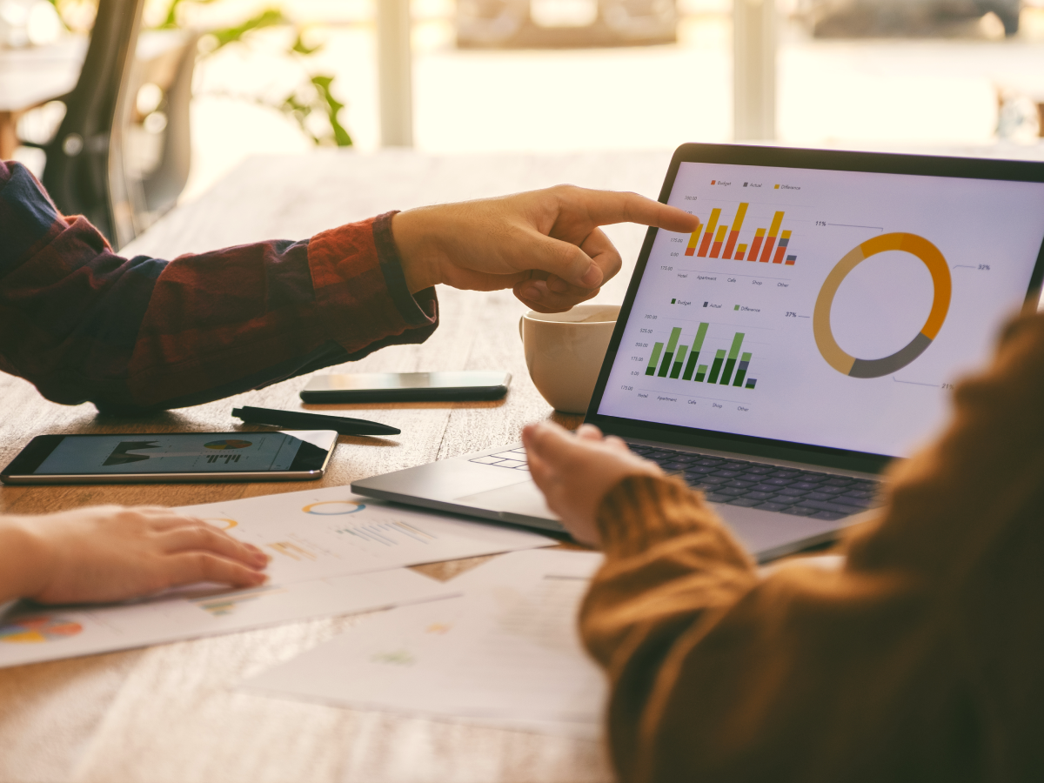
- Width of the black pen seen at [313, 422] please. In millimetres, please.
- 9mm.
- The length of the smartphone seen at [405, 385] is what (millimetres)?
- 139mm.
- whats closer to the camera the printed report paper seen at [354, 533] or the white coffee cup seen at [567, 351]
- The printed report paper.
